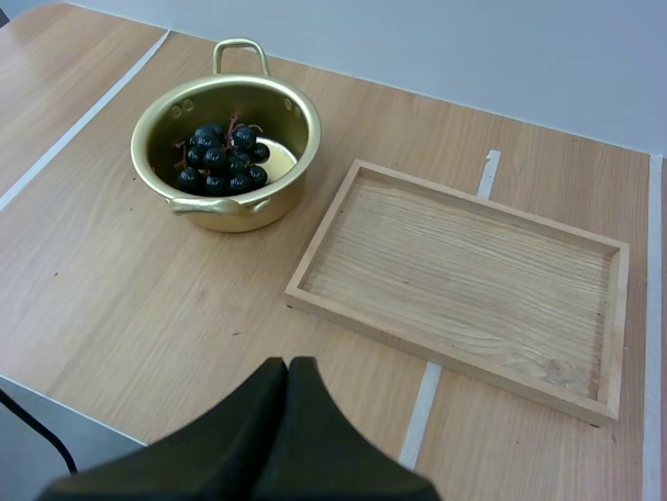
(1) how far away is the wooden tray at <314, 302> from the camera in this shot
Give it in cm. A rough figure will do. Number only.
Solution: 34
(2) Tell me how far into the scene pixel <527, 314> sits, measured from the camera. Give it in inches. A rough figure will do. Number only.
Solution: 14
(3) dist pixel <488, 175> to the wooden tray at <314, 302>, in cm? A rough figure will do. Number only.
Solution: 24
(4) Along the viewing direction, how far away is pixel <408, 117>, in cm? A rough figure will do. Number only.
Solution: 49
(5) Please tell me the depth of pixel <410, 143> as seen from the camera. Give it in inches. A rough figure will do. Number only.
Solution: 19
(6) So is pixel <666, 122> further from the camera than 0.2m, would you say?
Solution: yep
